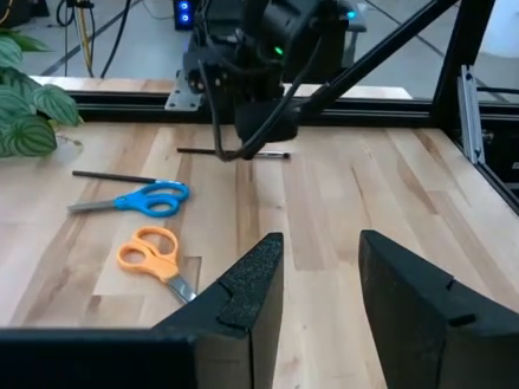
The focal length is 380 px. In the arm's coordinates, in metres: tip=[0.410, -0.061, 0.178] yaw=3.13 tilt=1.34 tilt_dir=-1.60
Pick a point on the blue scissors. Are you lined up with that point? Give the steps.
Blue scissors: pixel (142, 201)
Spot straight below the gripper: below the image
Error right in the image ≈ -0.156 m
Error up in the image ≈ 0.253 m
Image right, in the arm's axes = (cos(yaw), sin(yaw)) = (cos(3.13), sin(3.13)) = (-1.000, 0.012)
Image up, in the arm's axes = (-sin(yaw), cos(yaw)) = (-0.012, -1.000)
Move = error right × image right + error up × image up = -0.156 × (-1.000, 0.012) + 0.253 × (-0.012, -1.000) = (0.153, -0.255) m
Target = tip + move = (0.410, -0.061) + (0.153, -0.255) = (0.563, -0.316) m
Distance to move = √(0.153² + (-0.255)²) = 0.297 m
Lined up (within 0.02 m)? 0.297 ≥ 0.02, so no
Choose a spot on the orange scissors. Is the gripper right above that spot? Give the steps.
Orange scissors: pixel (157, 265)
Spot straight below the gripper: below the image
Error right in the image ≈ -0.114 m
Error up in the image ≈ 0.162 m
Image right, in the arm's axes = (cos(yaw), sin(yaw)) = (cos(3.13), sin(3.13)) = (-1.000, 0.012)
Image up, in the arm's axes = (-sin(yaw), cos(yaw)) = (-0.012, -1.000)
Move = error right × image right + error up × image up = -0.114 × (-1.000, 0.012) + 0.162 × (-0.012, -1.000) = (0.112, -0.163) m
Target = tip + move = (0.410, -0.061) + (0.112, -0.163) = (0.522, -0.224) m
Distance to move = √(0.112² + (-0.163)²) = 0.198 m
Lined up (within 0.02 m)? 0.198 ≥ 0.02, so no
